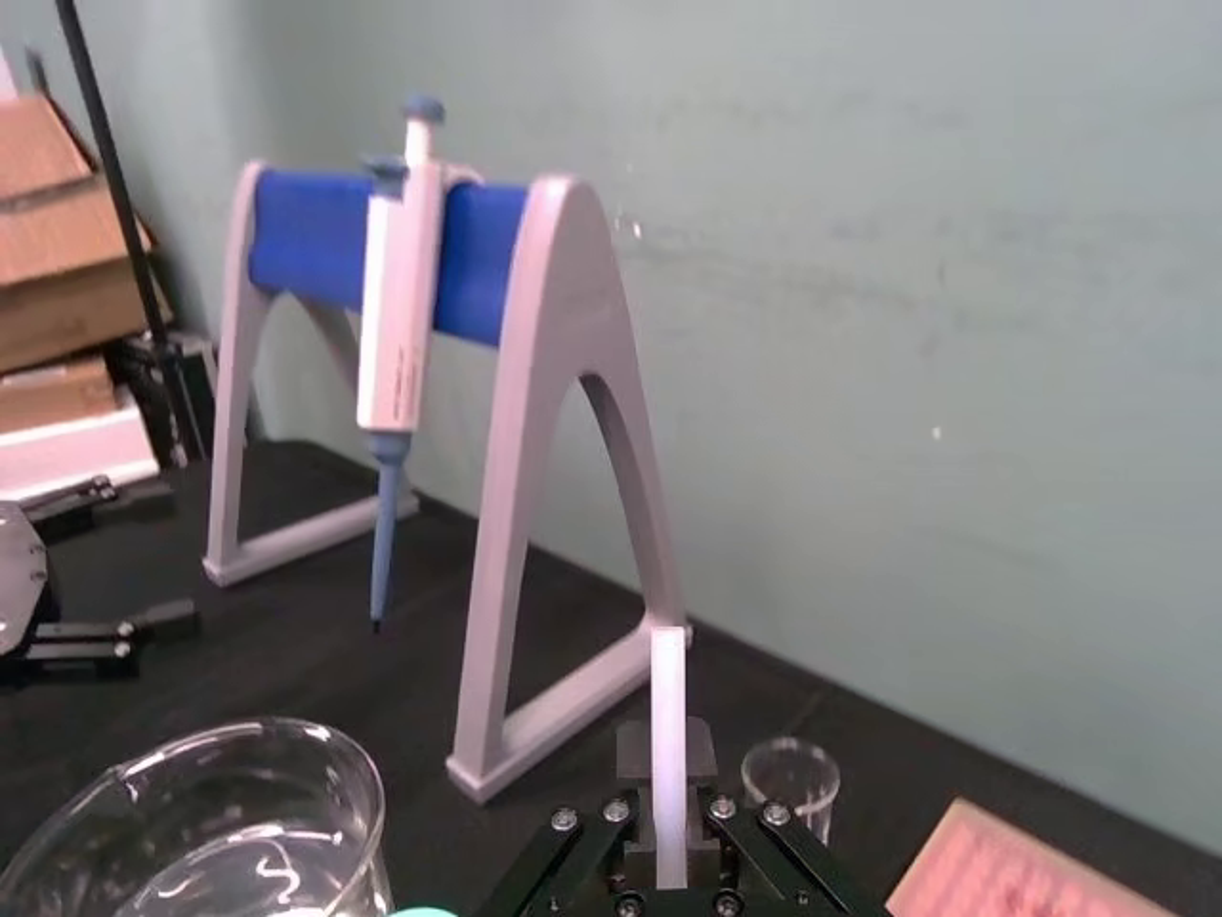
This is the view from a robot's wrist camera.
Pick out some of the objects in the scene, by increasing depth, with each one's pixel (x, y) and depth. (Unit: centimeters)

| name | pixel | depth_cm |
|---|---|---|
| small clear glass beaker | [264, 816] | 24.5 |
| small clear glass beaker | [793, 772] | 32.5 |
| cardboard box | [73, 390] | 143.7 |
| cardboard box | [67, 279] | 145.8 |

